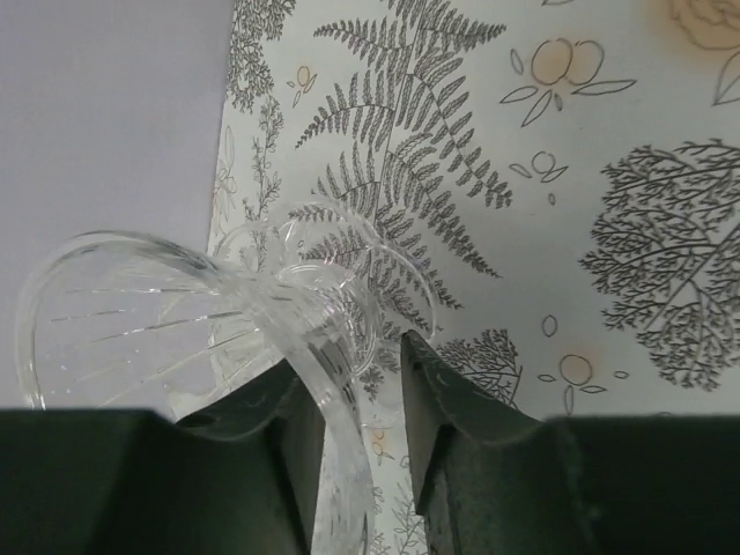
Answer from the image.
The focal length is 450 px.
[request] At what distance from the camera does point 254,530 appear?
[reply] 6.0 cm
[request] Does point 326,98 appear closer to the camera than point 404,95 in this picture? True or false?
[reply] false
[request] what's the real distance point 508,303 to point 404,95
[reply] 7.4 cm
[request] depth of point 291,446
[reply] 7.2 cm
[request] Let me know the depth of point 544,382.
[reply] 13.3 cm
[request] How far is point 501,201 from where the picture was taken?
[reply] 13.0 cm
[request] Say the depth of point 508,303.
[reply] 13.6 cm
